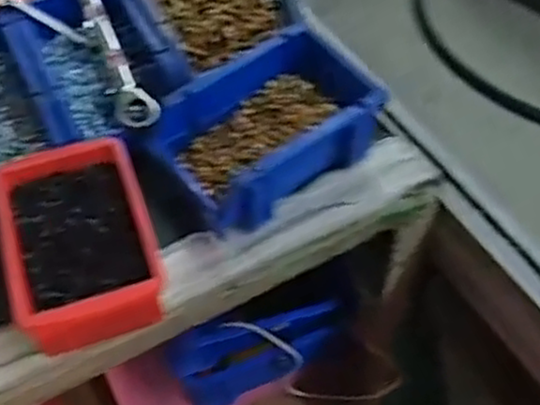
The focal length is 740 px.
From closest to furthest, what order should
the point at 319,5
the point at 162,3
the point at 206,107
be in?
1. the point at 206,107
2. the point at 162,3
3. the point at 319,5

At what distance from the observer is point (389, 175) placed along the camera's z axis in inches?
23.75

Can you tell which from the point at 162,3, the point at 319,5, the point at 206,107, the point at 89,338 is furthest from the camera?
the point at 319,5

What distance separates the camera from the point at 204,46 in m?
0.620

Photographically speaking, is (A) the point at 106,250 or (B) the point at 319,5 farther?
(B) the point at 319,5

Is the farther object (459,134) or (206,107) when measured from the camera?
(459,134)

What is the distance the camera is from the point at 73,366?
504mm

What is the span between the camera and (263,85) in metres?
0.607

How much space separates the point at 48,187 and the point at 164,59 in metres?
0.137

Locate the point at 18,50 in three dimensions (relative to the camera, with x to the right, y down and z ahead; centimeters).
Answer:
(-20.6, -12.4, 59.3)

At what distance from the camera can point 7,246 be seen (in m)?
0.498

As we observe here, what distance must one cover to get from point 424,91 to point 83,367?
40.9 centimetres

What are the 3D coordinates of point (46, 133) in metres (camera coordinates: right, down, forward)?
(-0.176, -0.054, 0.573)

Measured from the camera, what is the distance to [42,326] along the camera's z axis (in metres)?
0.476

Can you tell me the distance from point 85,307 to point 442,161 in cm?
32.9

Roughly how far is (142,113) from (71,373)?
8.45 inches

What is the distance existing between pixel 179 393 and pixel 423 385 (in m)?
0.542

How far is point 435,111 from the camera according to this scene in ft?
2.339

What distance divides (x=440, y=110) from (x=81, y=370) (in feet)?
1.337

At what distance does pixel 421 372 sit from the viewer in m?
1.229

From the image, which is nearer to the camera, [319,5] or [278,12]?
[278,12]

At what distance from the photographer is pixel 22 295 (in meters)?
0.481

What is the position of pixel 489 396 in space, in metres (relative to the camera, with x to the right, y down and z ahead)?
(0.262, 0.232, 0.912)
